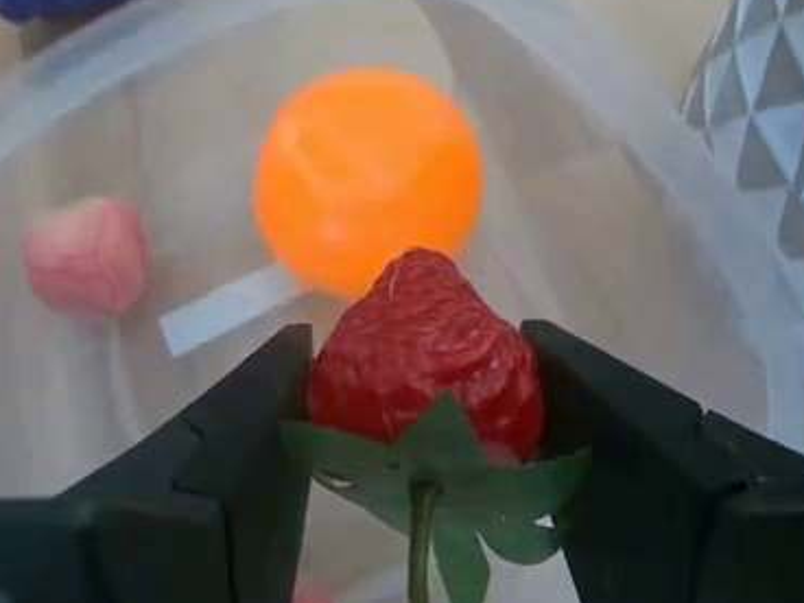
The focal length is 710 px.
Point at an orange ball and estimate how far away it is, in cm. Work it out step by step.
Position in the image: (370, 175)
Edge pixels: (260, 222), (470, 130)
Size in pixels = sqrt((470 - 260)^2 + (222 - 130)^2) = 229 px
Real size ≈ 5.1 cm
Depth = focal length * real size / size in pixels = 710 * 5.1 / 229 = 15.8 cm
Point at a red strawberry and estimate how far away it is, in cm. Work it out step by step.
Position in the image: (418, 344)
Edge pixels: (331, 335), (536, 365)
Size in pixels = sqrt((536 - 331)^2 + (365 - 335)^2) = 207 px
Real size ≈ 2.6 cm
Depth = focal length * real size / size in pixels = 710 * 2.6 / 207 = 8.9 cm
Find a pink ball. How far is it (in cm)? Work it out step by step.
Position in the image: (81, 247)
Edge pixels: (25, 257), (145, 257)
Size in pixels = 145 - 25 = 120 px
Real size ≈ 2.8 cm
Depth = focal length * real size / size in pixels = 710 * 2.8 / 120 = 16.6 cm
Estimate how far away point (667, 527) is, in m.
0.064
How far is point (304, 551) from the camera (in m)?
0.162
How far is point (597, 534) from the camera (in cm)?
7.9
